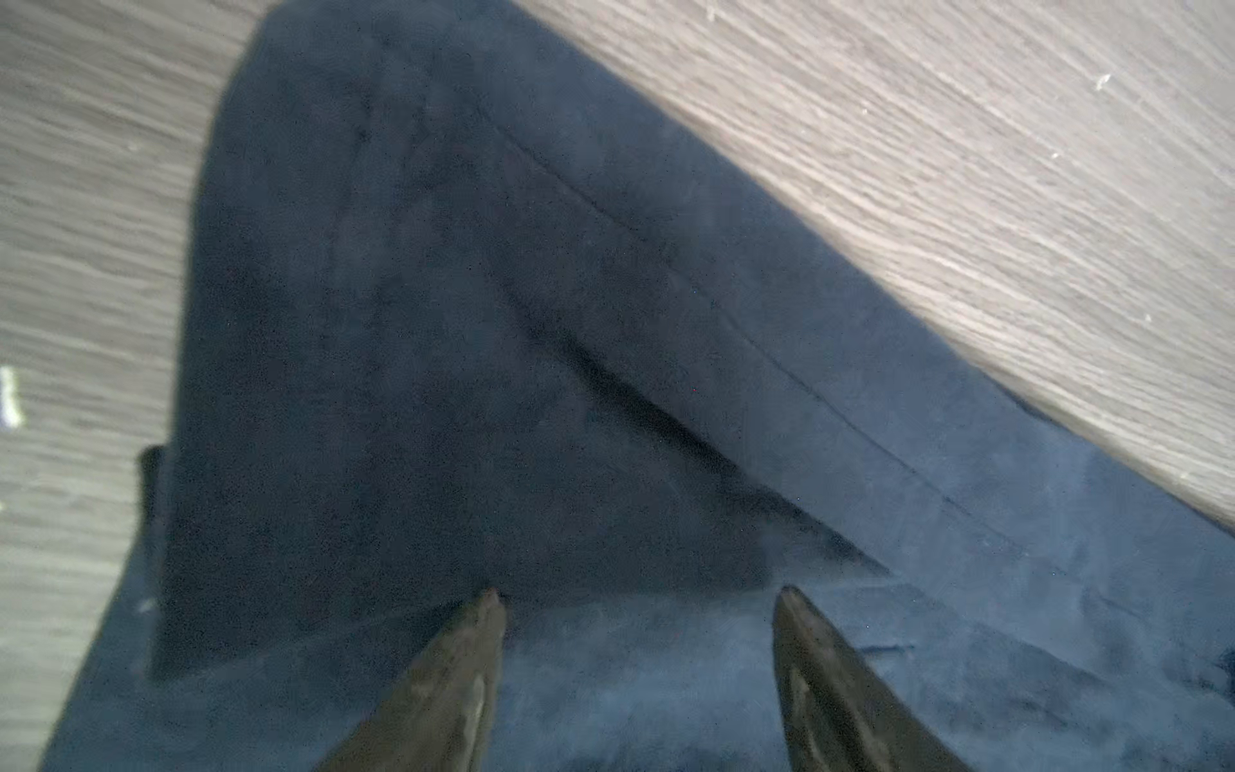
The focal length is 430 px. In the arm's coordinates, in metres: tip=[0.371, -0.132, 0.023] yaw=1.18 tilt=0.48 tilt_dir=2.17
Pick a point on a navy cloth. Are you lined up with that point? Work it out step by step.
Navy cloth: at (542, 374)
Spot straight below the gripper: (609, 596)
Error right in the picture: about -0.016 m
Error up in the picture: about 0.051 m
Picture right, in the arm's axes = (cos(yaw), sin(yaw)) = (cos(1.18), sin(1.18)) = (0.381, 0.925)
Picture up, in the arm's axes = (-sin(yaw), cos(yaw)) = (-0.925, 0.381)
Move = error right * picture right + error up * picture up = -0.016 * (0.381, 0.925) + 0.051 * (-0.925, 0.381) = (-0.053, 0.005) m
Goal = tip + move = (0.371, -0.132) + (-0.053, 0.005) = (0.318, -0.127) m
Distance to move = sqrt((-0.053)^2 + 0.005^2) = 0.053 m
Lined up (within 0.02 m)? 0.053 >= 0.02, so no
